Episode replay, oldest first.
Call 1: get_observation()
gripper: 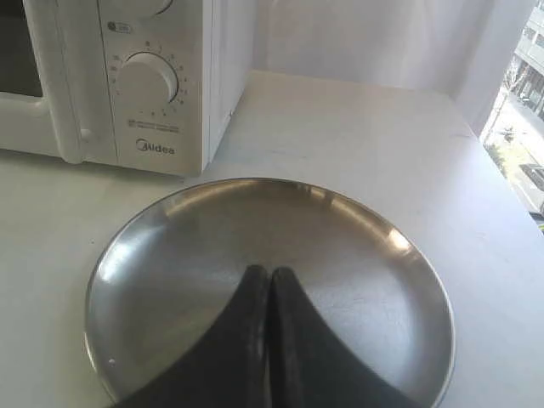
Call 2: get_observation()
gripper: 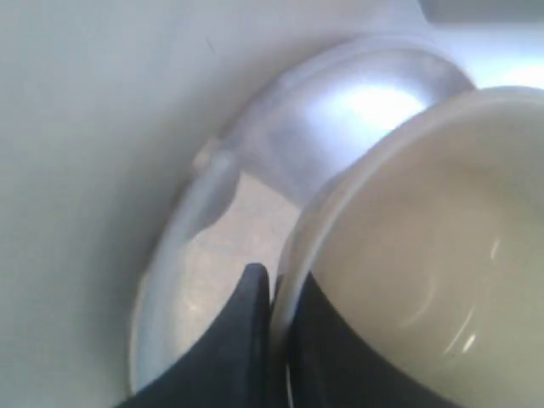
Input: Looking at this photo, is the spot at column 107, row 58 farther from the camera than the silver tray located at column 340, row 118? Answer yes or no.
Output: no
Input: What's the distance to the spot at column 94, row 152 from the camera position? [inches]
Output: about 5.3 in
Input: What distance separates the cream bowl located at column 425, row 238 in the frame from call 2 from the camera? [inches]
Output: about 6.1 in
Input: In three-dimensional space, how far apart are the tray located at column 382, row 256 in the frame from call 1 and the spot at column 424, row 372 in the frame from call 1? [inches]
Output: about 4.2 in
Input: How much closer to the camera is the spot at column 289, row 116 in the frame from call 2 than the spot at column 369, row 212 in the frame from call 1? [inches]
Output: 8.8 in
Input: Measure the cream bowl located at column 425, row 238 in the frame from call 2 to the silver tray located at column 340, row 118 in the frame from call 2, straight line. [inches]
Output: about 2.3 in
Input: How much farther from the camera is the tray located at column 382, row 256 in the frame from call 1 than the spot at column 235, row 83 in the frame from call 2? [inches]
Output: 7.5 in
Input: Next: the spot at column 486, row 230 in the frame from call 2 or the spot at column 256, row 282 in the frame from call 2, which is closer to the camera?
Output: the spot at column 256, row 282 in the frame from call 2
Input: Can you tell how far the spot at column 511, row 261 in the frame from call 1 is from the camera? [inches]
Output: about 14.4 in
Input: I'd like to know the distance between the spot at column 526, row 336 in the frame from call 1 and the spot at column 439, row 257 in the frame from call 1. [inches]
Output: about 3.4 in
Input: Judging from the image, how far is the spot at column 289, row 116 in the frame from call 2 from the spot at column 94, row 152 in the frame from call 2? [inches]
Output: about 2.9 in
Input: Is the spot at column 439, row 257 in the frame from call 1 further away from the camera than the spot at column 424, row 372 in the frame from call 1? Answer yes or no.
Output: yes
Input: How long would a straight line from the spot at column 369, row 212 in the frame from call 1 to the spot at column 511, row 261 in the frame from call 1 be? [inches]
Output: about 5.0 in
